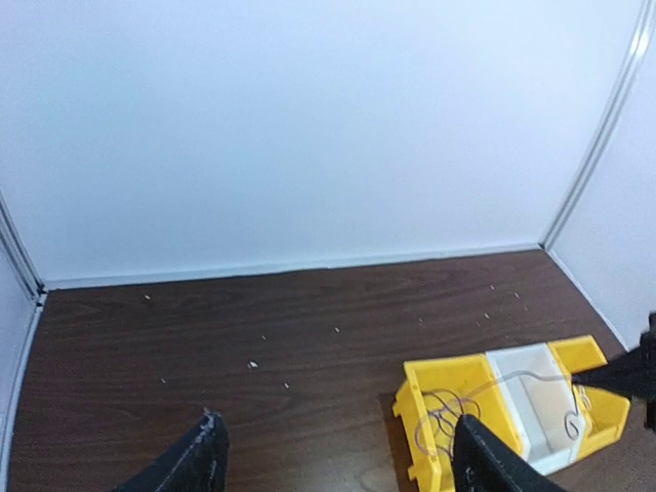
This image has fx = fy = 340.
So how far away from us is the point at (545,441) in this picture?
0.398m
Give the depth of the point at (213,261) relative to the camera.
0.572m
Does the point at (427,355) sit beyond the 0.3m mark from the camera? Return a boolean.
true
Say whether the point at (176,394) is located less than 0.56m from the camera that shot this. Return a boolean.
true
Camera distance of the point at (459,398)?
0.443m
